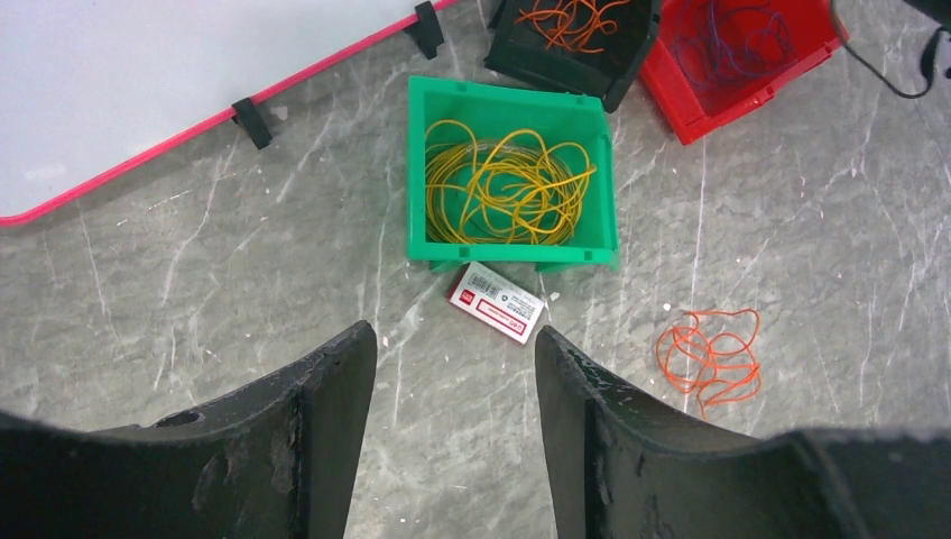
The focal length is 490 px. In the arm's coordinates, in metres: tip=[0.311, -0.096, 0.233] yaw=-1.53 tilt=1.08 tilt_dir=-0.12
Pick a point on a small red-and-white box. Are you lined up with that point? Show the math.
Small red-and-white box: pixel (483, 294)
Spot straight below the gripper: (379, 343)
Gap right in the image: about 0.077 m
Gap up in the image: about 0.039 m
Image right, in the arm's axes = (cos(yaw), sin(yaw)) = (cos(-1.53), sin(-1.53)) = (0.041, -0.999)
Image up, in the arm's axes = (-sin(yaw), cos(yaw)) = (0.999, 0.041)
Move = gap right * image right + gap up * image up = 0.077 * (0.041, -0.999) + 0.039 * (0.999, 0.041) = (0.042, -0.075) m
Target = tip + move = (0.311, -0.096) + (0.042, -0.075) = (0.353, -0.171) m
Distance to move = sqrt(0.042^2 + (-0.075)^2) = 0.086 m
Lined up (within 0.02 m)? 0.086 >= 0.02, so no
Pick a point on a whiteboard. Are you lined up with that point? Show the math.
Whiteboard: pixel (127, 73)
Spot straight below the gripper: (379, 343)
Gap right in the image: about -0.164 m
Gap up in the image: about 0.159 m
Image right, in the arm's axes = (cos(yaw), sin(yaw)) = (cos(-1.53), sin(-1.53)) = (0.041, -0.999)
Image up, in the arm's axes = (-sin(yaw), cos(yaw)) = (0.999, 0.041)
Move = gap right * image right + gap up * image up = -0.164 * (0.041, -0.999) + 0.159 * (0.999, 0.041) = (0.152, 0.170) m
Target = tip + move = (0.311, -0.096) + (0.152, 0.170) = (0.463, 0.074) m
Distance to move = sqrt(0.152^2 + 0.170^2) = 0.228 m
Lined up (within 0.02 m)? 0.228 >= 0.02, so no
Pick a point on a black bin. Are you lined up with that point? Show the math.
Black bin: pixel (556, 67)
Spot straight below the gripper: (379, 343)
Gap right in the image: about 0.131 m
Gap up in the image: about 0.225 m
Image right, in the arm's axes = (cos(yaw), sin(yaw)) = (cos(-1.53), sin(-1.53)) = (0.041, -0.999)
Image up, in the arm's axes = (-sin(yaw), cos(yaw)) = (0.999, 0.041)
Move = gap right * image right + gap up * image up = 0.131 * (0.041, -0.999) + 0.225 * (0.999, 0.041) = (0.230, -0.122) m
Target = tip + move = (0.311, -0.096) + (0.230, -0.122) = (0.541, -0.218) m
Distance to move = sqrt(0.230^2 + (-0.122)^2) = 0.260 m
Lined up (within 0.02 m)? 0.260 >= 0.02, so no
